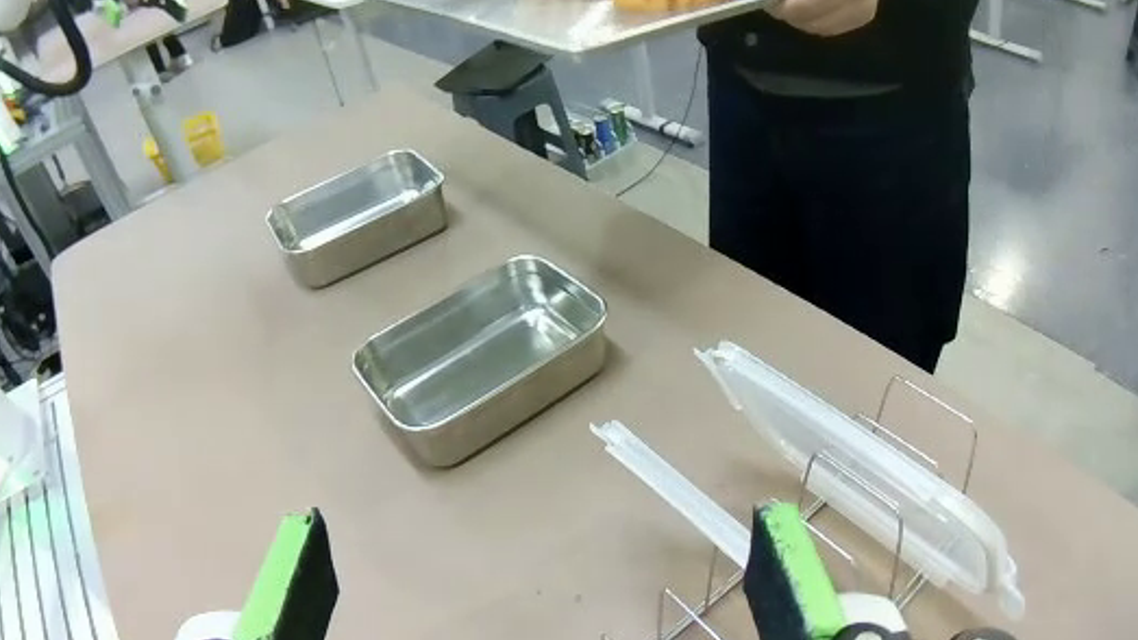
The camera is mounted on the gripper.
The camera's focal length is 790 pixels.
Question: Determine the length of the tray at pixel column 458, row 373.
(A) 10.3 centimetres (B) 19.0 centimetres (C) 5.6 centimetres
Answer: (B) 19.0 centimetres

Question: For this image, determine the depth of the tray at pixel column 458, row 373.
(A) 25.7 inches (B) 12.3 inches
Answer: (A) 25.7 inches

